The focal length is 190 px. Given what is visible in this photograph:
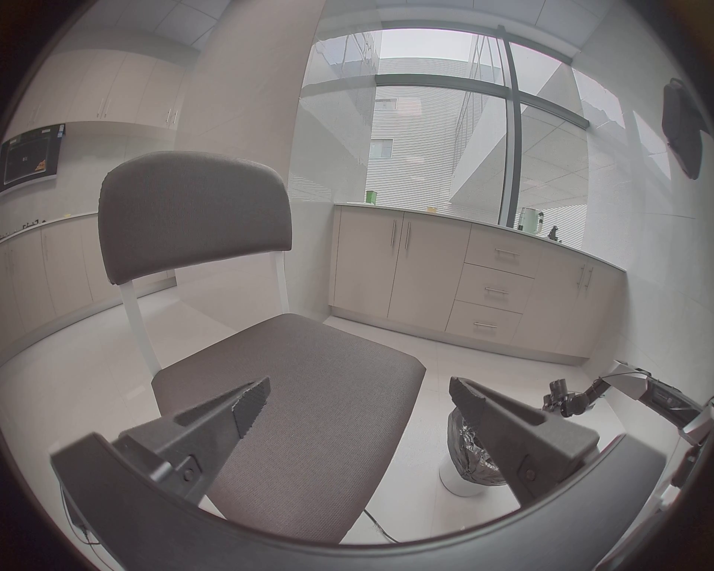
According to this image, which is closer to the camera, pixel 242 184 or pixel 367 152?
pixel 242 184

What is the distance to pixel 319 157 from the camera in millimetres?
827

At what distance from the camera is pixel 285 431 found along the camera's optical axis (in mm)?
190

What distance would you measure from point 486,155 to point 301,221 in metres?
1.499

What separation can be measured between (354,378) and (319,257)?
0.873 meters

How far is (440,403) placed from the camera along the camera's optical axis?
73.3cm

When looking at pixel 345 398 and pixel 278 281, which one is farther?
pixel 278 281

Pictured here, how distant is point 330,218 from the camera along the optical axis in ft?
3.552

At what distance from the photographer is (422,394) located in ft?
2.597

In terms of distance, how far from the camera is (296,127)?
0.615 meters

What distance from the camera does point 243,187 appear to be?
325mm

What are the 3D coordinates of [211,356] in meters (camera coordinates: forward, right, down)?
(0.287, -0.262, 0.128)

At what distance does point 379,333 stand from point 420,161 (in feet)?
4.789

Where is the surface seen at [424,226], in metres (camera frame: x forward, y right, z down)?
(0.994, 0.374, -0.322)

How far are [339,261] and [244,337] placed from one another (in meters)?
0.902

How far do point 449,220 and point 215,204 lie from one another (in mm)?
1022

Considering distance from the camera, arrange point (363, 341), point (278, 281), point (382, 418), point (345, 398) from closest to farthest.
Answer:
point (382, 418)
point (345, 398)
point (363, 341)
point (278, 281)

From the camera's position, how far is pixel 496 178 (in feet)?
3.887

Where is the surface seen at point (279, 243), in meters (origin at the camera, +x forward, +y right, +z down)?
(0.435, -0.183, -0.101)

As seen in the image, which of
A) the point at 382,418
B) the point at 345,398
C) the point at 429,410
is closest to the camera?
the point at 382,418

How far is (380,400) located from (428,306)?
0.946 meters

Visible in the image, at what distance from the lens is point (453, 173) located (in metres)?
1.364

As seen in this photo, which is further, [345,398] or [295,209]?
[295,209]
